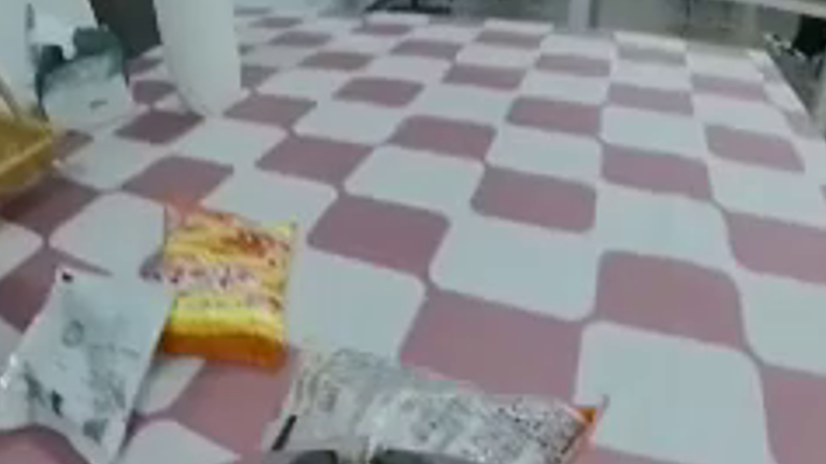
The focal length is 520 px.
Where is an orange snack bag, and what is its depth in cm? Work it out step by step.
Pixel: (221, 263)
Edge pixels: (167, 283), (285, 293)
Size in the image = √((285 - 167)² + (293 - 283)²) = 118 px
Real size ≈ 6.3 cm
Depth = focal length × real size / size in the image = 520 × 6.3 / 118 = 27.8 cm
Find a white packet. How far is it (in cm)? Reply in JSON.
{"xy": [74, 375], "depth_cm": 22.9}
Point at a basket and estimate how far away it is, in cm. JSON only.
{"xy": [5, 144], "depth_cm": 41.5}
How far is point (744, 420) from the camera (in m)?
0.199
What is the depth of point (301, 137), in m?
0.457
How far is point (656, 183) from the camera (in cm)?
35.8
